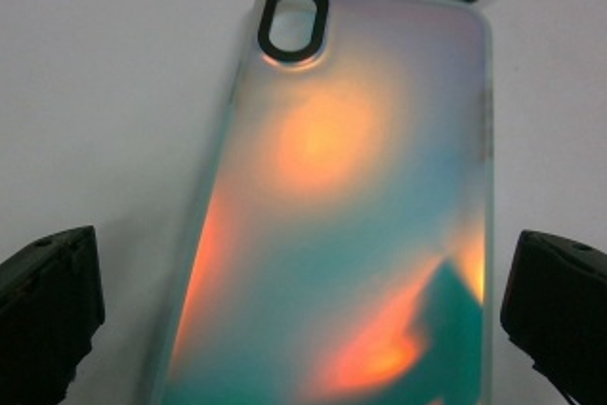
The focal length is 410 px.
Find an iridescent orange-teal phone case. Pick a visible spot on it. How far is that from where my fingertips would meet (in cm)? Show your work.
Where the fingertips would meet: pixel (301, 253), depth ≈ 11.2 cm
Iridescent orange-teal phone case: pixel (336, 277), depth ≈ 10.7 cm
Ahead = object depth − fingertip depth = 10.7 − 11.2 = -0.5 cm
Right of the fingertips ≈ 0.9 cm
Down from the fingertips ≈ 0.6 cm
Distance = √(ahead² + right² + down²) = √((-0.5)² + 0.9² + 0.6²) = 1.2 cm
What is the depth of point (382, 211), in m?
0.114
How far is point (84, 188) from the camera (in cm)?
11.5
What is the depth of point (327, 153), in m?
0.119
